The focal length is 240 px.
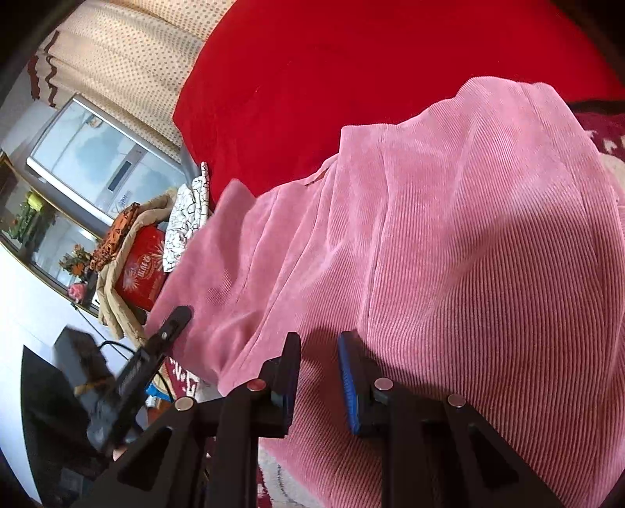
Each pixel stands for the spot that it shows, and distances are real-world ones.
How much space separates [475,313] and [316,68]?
1.364ft

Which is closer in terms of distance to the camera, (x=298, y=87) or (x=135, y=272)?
(x=298, y=87)

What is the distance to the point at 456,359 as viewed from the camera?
0.078m

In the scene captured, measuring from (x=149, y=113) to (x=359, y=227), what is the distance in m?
1.320

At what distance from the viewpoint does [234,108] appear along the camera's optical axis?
446mm

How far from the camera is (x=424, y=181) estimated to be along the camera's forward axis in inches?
4.86

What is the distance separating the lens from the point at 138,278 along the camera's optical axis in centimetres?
68.6

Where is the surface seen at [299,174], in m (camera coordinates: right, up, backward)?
(-0.034, 0.190, -0.425)

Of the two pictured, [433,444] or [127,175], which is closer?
[433,444]

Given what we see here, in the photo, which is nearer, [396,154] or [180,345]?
[396,154]

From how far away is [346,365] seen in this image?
0.092m

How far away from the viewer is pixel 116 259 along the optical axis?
59.7 cm

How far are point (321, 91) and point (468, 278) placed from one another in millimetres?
377

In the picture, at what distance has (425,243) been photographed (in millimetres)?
110

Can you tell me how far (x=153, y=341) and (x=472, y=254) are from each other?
252 mm

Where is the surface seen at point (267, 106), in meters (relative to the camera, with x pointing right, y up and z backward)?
(-0.099, 0.338, -0.388)

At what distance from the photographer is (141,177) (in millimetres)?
938

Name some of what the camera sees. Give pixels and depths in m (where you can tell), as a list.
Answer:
- pink corduroy garment (449, 250): 0.098 m
- black-and-white patterned cloth (188, 219): 0.683 m
- large red cushion (352, 67)
- dotted curtain (129, 59)
- red box (141, 270): 0.693 m
